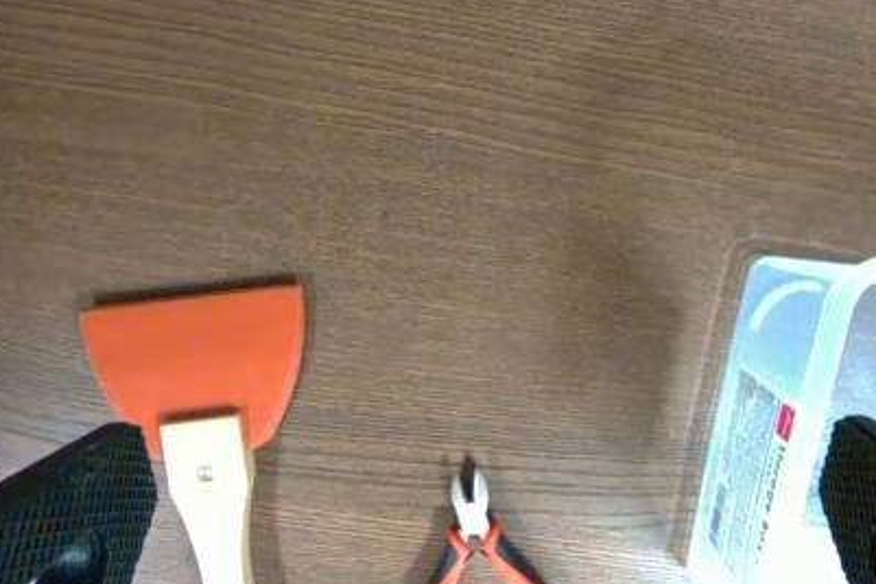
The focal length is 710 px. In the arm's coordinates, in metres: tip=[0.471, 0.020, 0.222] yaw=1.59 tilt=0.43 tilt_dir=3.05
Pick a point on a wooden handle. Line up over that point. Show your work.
Wooden handle: at (208, 456)
Spot straight below the gripper: (464, 265)
Error right in the image: about -0.112 m
Error up in the image: about -0.083 m
Image right, in the arm's axes = (cos(yaw), sin(yaw)) = (cos(1.59), sin(1.59)) = (-0.019, 1.000)
Image up, in the arm's axes = (-sin(yaw), cos(yaw)) = (-1.000, -0.019)
Move = error right * image right + error up * image up = -0.112 * (-0.019, 1.000) + (-0.083) * (-1.000, -0.019) = (0.085, -0.110) m
Target = tip + move = (0.471, 0.020) + (0.085, -0.110) = (0.556, -0.090) m
Distance to move = sqrt(0.085^2 + (-0.110)^2) = 0.139 m
Lined up before moving (within 0.02 m)? 0.139 >= 0.02, so no
